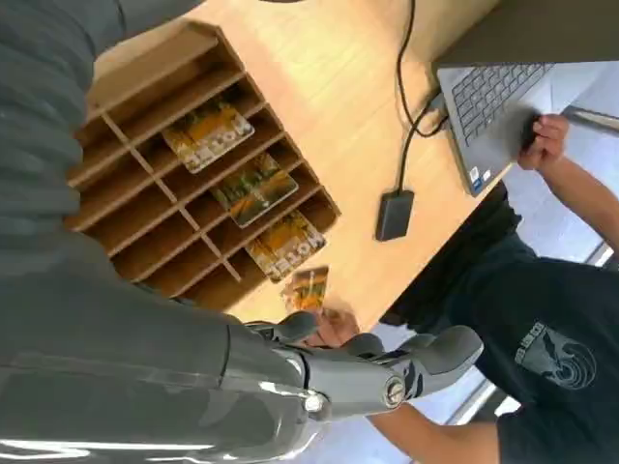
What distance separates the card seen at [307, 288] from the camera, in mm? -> Close to 572 millimeters.
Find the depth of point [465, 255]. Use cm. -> Looks like 88.4 centimeters.
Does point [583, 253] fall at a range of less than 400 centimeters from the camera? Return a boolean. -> True
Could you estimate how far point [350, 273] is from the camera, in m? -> Roughly 0.610 meters from the viewpoint.
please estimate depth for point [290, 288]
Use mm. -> It's 558 millimeters away.
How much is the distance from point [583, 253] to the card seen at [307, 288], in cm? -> Looks like 289.7 centimeters.
